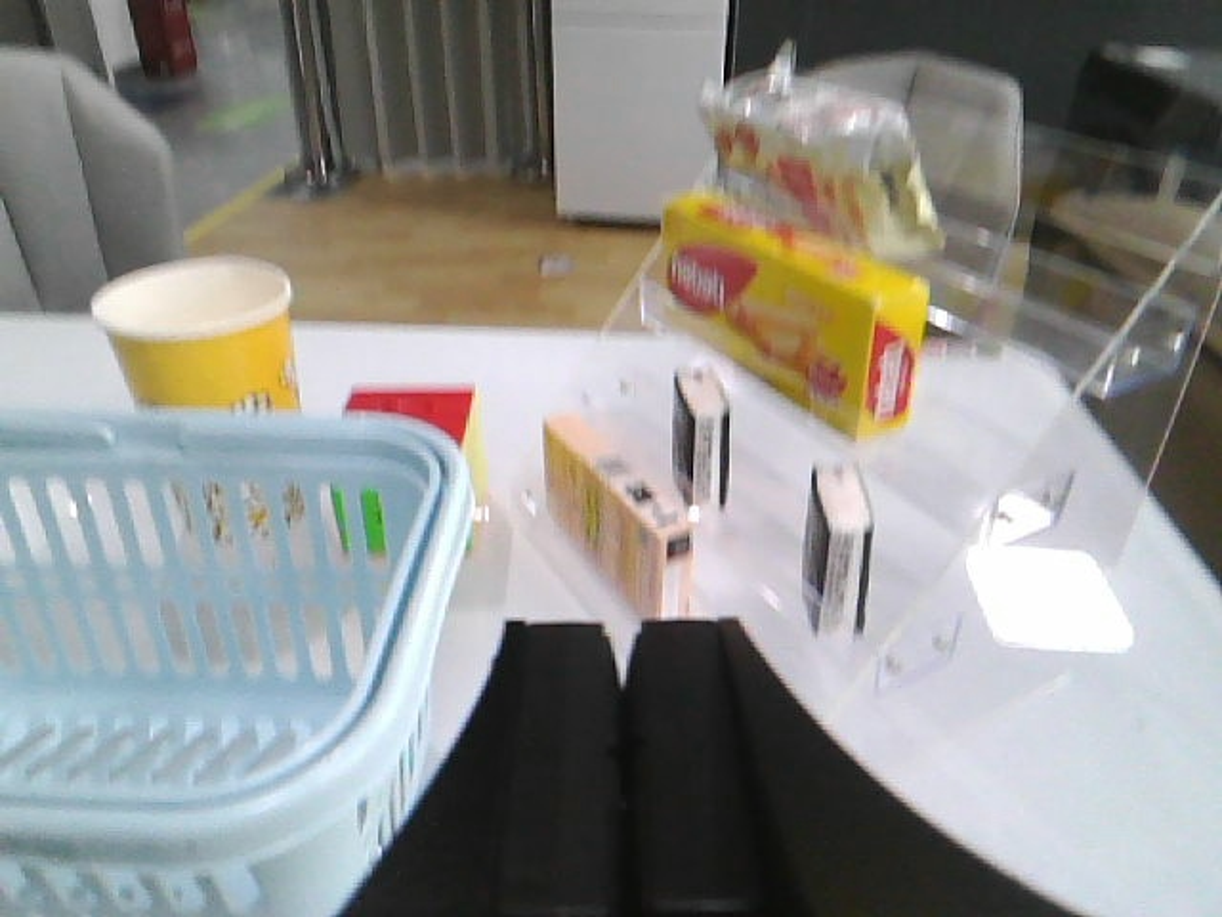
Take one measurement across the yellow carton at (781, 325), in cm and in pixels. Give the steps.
Physical size ≈ 8.7 cm
Edges: (760, 378), (818, 236)
Apparent size = √((818 − 760)² + (378 − 236)²) = 153 px
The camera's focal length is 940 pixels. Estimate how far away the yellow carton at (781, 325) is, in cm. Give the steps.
Depth = focal length × physical size / apparent size = 940 × 8.7 / 153 = 53.5 cm
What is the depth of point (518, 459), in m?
0.757
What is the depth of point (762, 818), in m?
0.079
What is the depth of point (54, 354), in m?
0.912
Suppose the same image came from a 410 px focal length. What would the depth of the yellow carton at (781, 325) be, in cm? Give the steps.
Depth = focal length × physical size / apparent size = 410 × 8.7 / 153 = 23.3 cm
